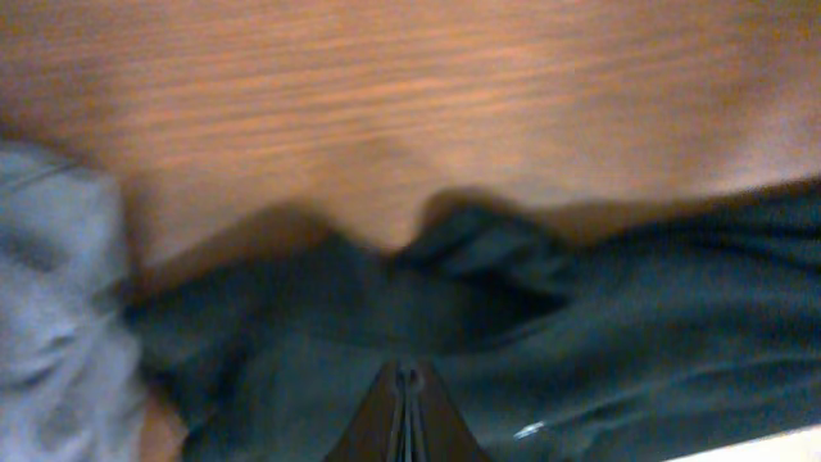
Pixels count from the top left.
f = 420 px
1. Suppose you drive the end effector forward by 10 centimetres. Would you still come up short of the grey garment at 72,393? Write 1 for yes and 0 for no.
0
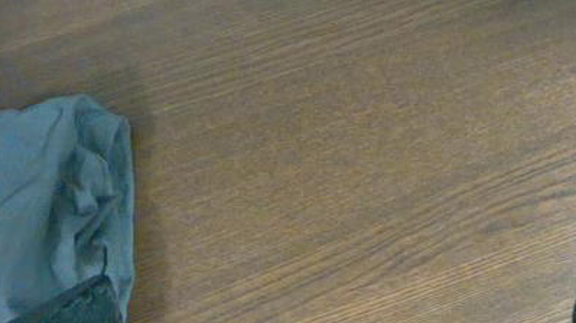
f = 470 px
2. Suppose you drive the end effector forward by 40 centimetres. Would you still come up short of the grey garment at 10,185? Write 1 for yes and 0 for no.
0
